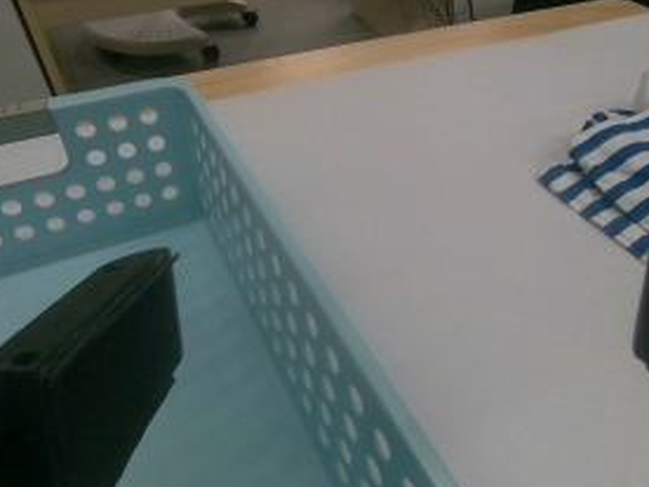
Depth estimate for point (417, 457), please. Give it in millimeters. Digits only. 121
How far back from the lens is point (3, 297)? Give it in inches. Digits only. 10.2
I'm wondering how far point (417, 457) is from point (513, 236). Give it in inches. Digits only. 7.9
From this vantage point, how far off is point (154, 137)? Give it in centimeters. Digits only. 26.3
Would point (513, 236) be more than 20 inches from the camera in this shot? Nope
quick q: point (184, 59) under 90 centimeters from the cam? Nope
